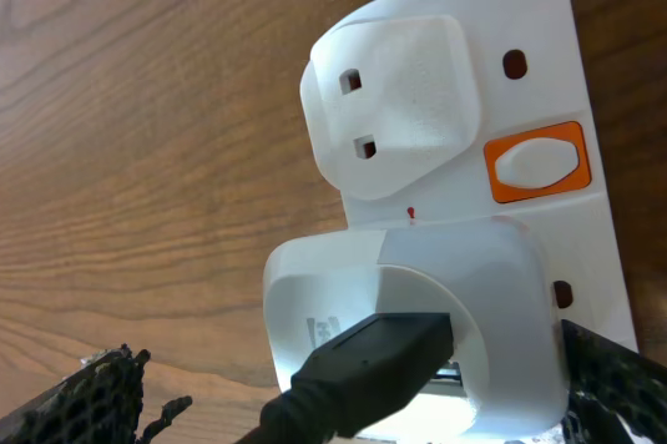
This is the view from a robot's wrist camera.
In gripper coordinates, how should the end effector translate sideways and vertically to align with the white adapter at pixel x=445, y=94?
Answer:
2.9 centimetres to the right and 5.9 centimetres up
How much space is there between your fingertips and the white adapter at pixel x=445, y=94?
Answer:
7.2 centimetres
